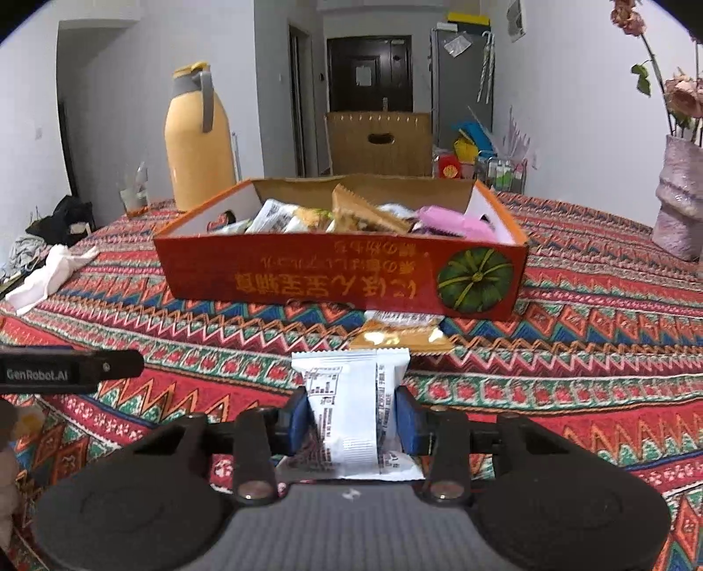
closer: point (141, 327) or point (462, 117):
point (141, 327)
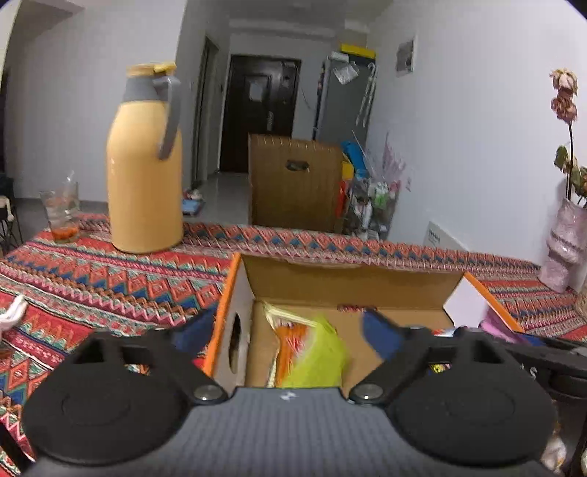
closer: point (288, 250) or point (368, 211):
point (288, 250)
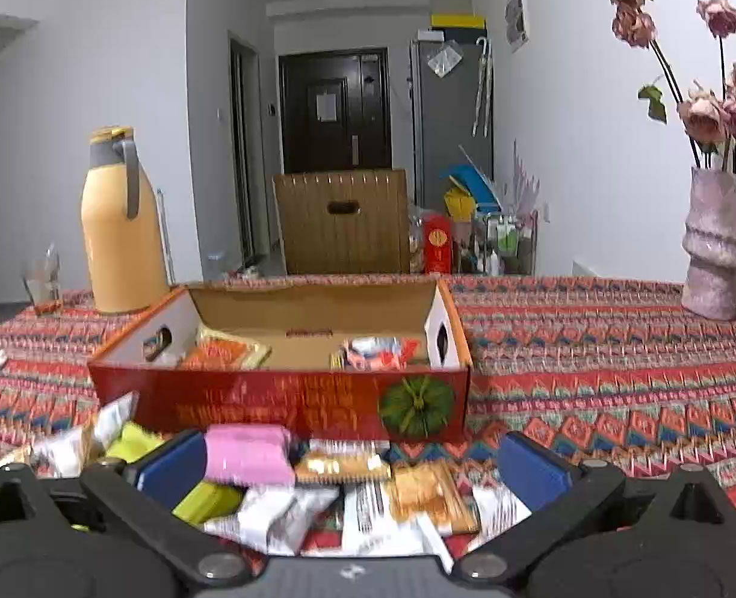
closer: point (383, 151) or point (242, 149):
point (242, 149)
